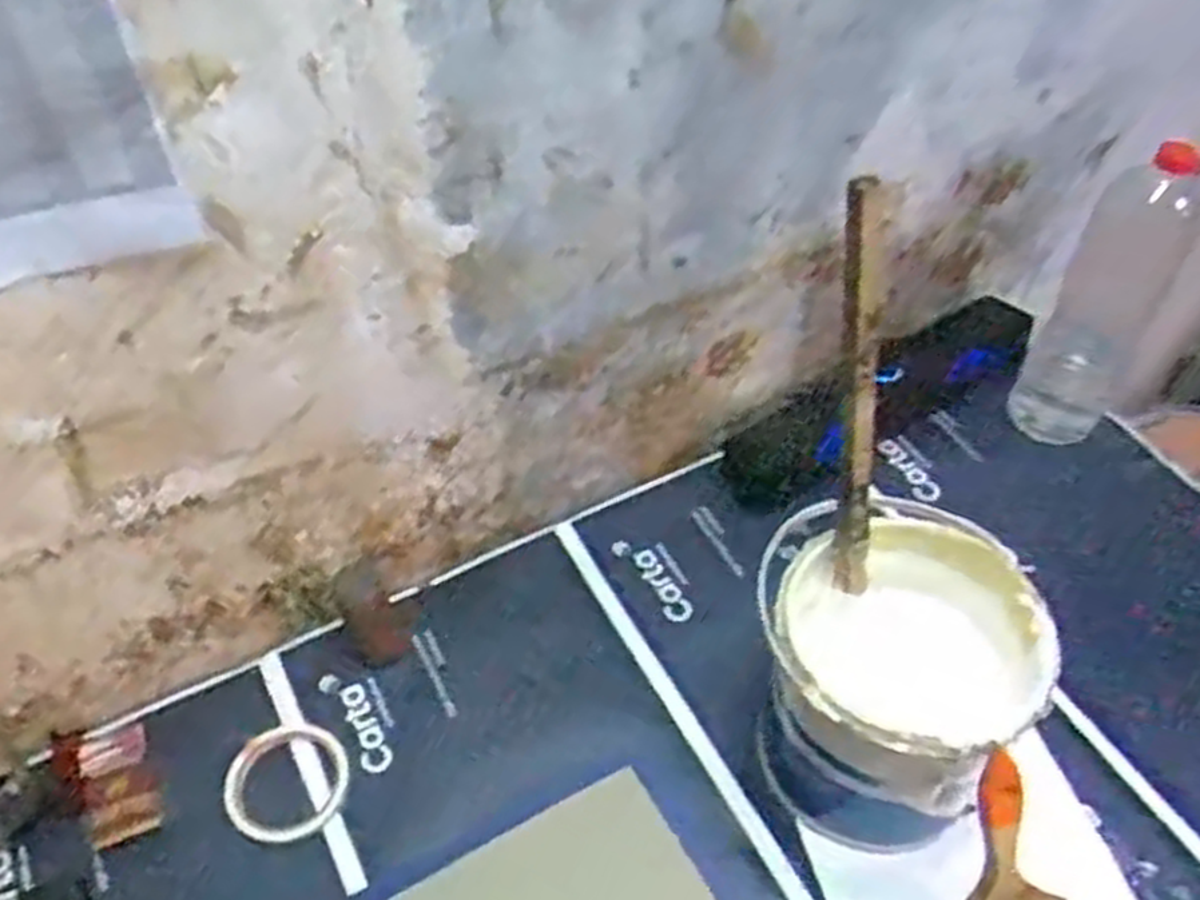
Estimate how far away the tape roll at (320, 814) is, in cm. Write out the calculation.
Opposite edges: (223, 783), (349, 783)
Real span ≈ 10.1 cm
Span in the image = 349 - 223 = 126 px
Focal length ≈ 1060 px
Distance from the camera = focal length × real span / span in the image = 1060 × 10.1 / 126 = 85.0 cm
